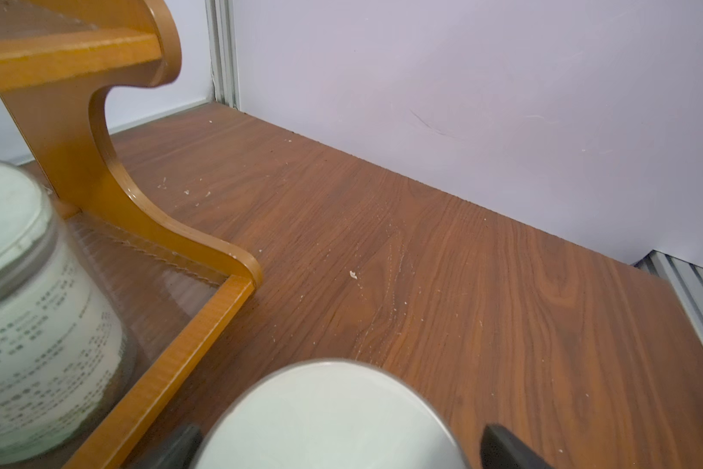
Is the jar at (31, 353) leftward or rightward of the gripper?

Left.

How far must the jaws travel forward to reach the level of the jar at (31, 353) (cm)? Round it.

2 centimetres.

